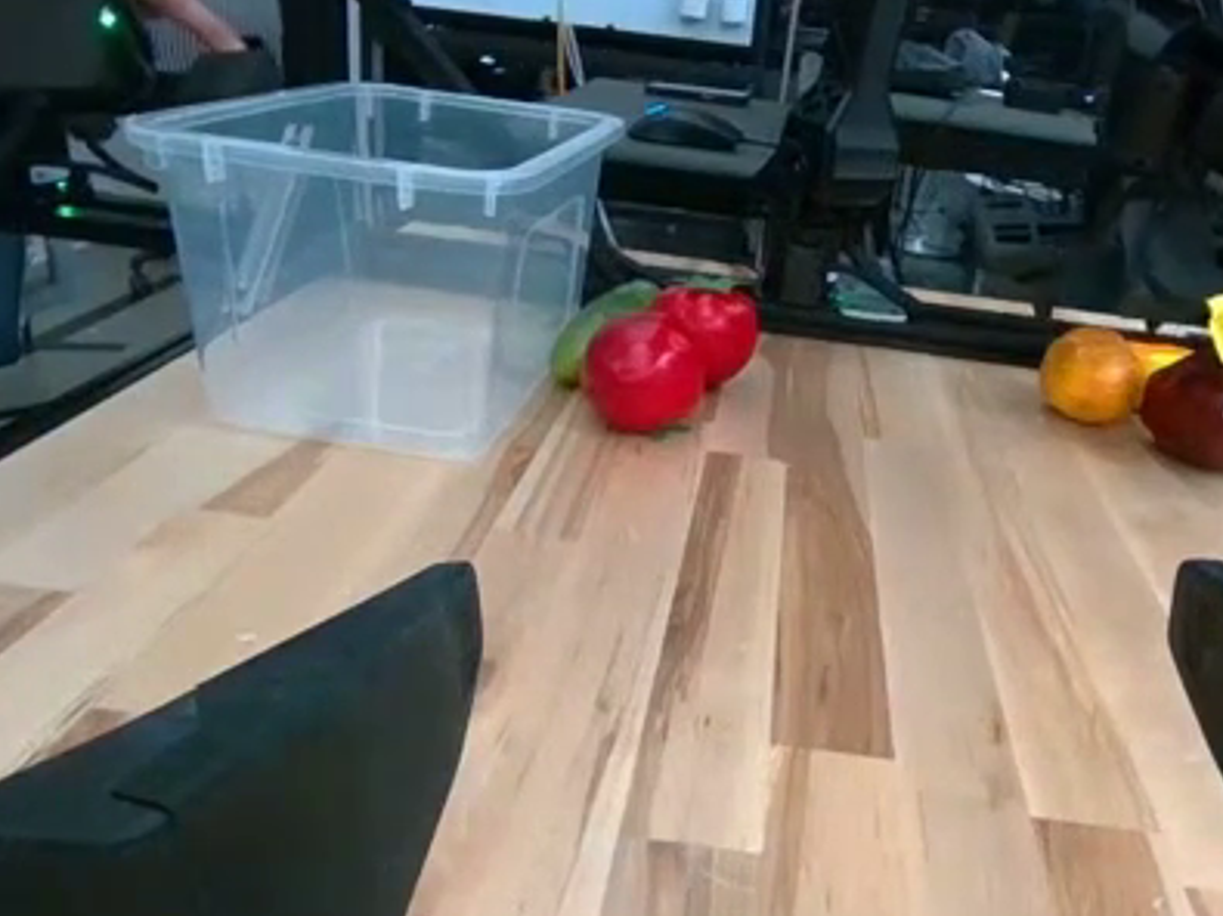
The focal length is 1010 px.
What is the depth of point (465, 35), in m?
3.206
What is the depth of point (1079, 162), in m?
1.039
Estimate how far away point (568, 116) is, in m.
0.642
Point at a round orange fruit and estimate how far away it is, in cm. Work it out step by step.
Position in the image: (1091, 372)
Edges: (1041, 375), (1140, 375)
Apparent span = 1140 - 1041 = 99 px
Physical span ~ 6.2 cm
Depth = focal length * physical span / apparent span = 1010 * 6.2 / 99 = 63.3 cm
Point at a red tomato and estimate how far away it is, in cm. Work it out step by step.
Position in the image: (645, 363)
Edges: (583, 372), (704, 372)
Apparent span = 704 - 583 = 121 px
Physical span ~ 6.6 cm
Depth = focal length * physical span / apparent span = 1010 * 6.6 / 121 = 55.1 cm
